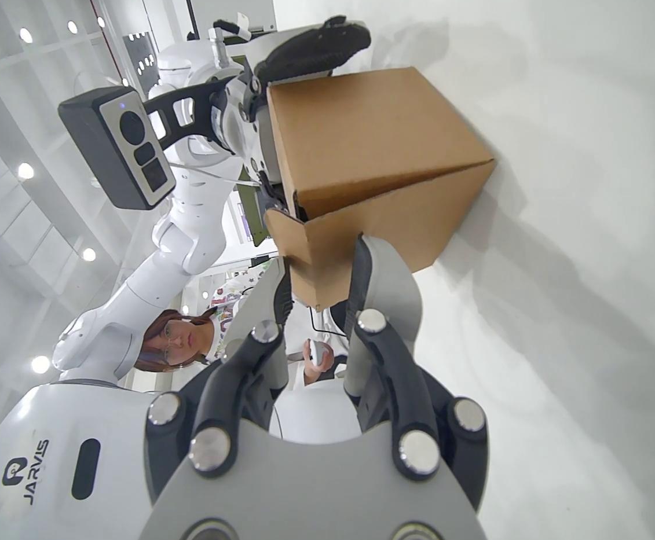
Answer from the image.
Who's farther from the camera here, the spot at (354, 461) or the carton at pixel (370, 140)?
It's the carton at pixel (370, 140).
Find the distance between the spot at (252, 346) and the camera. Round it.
The camera is 8 cm from the spot at (252, 346).
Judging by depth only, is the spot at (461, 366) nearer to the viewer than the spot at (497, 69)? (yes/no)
no
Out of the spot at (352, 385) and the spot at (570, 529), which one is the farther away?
That's the spot at (570, 529).
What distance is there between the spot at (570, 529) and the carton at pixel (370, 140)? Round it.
About 19 cm, straight-line.
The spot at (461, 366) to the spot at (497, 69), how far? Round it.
16 cm
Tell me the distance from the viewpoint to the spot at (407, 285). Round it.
Close to 9 cm.
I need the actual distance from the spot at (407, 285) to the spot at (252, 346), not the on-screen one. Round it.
Roughly 5 cm.
